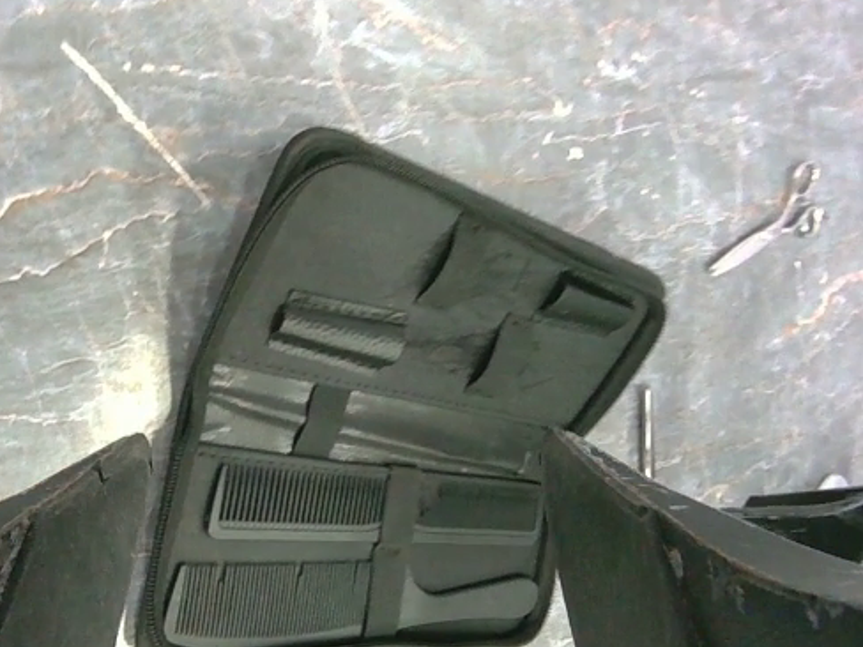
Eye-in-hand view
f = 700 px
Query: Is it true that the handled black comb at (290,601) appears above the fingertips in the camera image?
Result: no
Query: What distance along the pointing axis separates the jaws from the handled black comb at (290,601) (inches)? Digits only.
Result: 1.0
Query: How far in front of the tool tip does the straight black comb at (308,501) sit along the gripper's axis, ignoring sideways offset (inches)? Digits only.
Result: 2.3
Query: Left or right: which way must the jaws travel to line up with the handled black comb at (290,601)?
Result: left
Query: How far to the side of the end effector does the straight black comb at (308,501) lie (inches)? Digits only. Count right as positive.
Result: -0.7
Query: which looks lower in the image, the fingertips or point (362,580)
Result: point (362,580)
